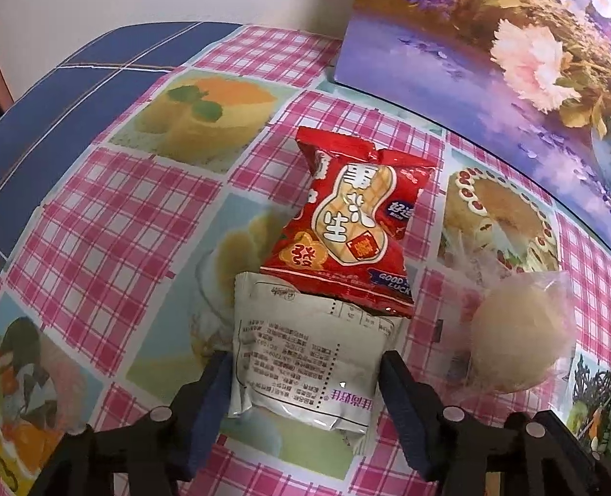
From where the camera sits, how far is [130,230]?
15.2 centimetres

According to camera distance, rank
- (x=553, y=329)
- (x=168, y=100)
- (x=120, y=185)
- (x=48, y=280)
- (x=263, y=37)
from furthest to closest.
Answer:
(x=263, y=37) > (x=168, y=100) > (x=120, y=185) > (x=48, y=280) > (x=553, y=329)

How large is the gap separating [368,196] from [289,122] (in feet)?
0.37

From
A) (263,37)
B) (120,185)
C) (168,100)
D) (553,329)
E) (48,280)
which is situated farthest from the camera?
(263,37)

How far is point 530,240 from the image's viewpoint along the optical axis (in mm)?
179

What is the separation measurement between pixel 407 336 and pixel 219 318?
0.304 ft

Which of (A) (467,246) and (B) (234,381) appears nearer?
(B) (234,381)

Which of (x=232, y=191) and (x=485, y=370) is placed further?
(x=232, y=191)

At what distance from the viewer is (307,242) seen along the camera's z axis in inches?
5.15

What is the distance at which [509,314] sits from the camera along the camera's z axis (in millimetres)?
108

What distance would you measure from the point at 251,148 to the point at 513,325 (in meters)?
0.18

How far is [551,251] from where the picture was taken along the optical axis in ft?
0.58

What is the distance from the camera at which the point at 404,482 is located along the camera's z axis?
103 millimetres

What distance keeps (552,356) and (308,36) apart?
377 mm

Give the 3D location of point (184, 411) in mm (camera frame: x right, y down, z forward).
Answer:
(-35, 46, 71)

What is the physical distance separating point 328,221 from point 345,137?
0.05m

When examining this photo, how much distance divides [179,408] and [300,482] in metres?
0.07

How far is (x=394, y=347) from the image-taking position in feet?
0.40

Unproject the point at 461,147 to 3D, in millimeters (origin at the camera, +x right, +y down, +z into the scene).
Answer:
(131, -88, 218)

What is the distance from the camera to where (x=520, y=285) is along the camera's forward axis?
0.12 meters

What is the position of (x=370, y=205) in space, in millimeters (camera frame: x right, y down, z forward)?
(28, -19, 126)

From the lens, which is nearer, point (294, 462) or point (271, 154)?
point (294, 462)

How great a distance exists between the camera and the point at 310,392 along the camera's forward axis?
0.10 meters
